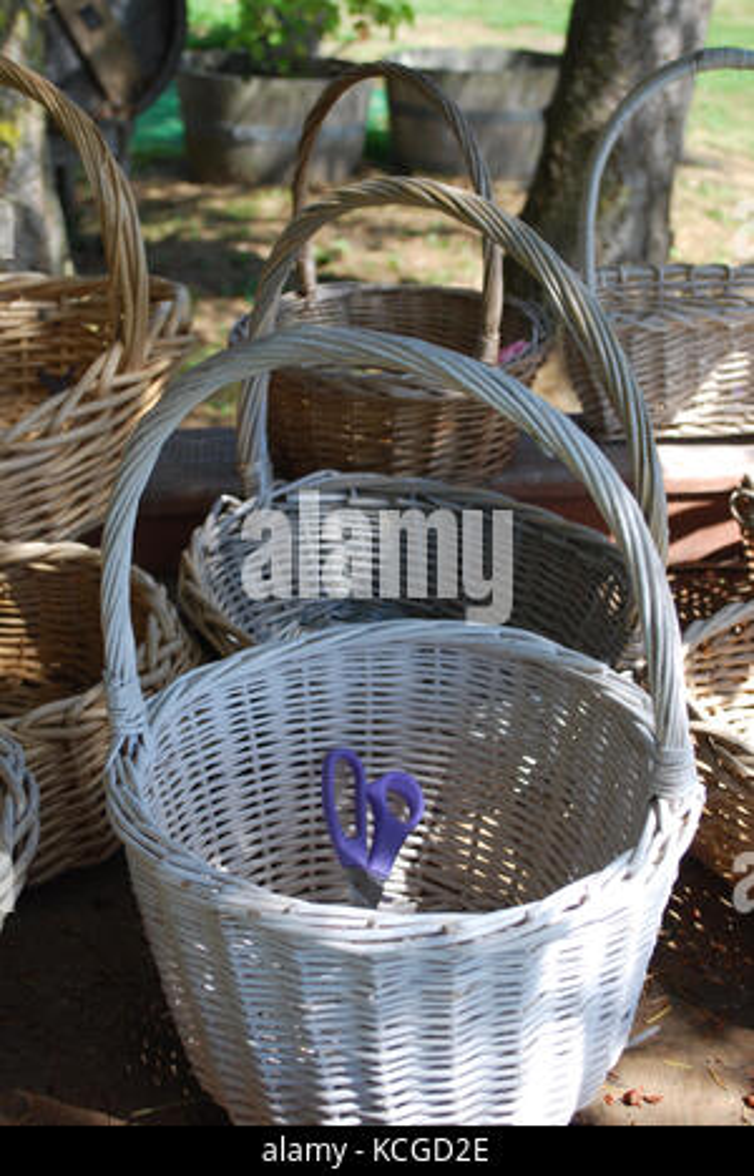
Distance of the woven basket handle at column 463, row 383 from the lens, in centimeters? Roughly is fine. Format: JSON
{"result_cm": 116}
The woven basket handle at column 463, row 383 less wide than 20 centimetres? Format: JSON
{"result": false}
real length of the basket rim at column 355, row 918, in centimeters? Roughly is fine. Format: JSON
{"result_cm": 33}
